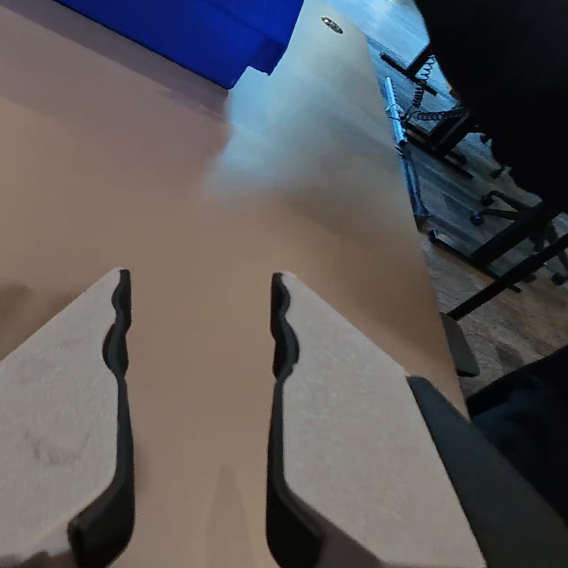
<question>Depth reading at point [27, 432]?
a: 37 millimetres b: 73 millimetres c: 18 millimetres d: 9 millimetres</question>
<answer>b</answer>
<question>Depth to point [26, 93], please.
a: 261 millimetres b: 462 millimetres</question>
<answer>a</answer>
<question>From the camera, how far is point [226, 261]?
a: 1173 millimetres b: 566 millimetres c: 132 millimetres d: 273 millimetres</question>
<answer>d</answer>
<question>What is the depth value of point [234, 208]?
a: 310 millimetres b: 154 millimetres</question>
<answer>a</answer>
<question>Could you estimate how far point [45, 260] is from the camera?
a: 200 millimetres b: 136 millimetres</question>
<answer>a</answer>
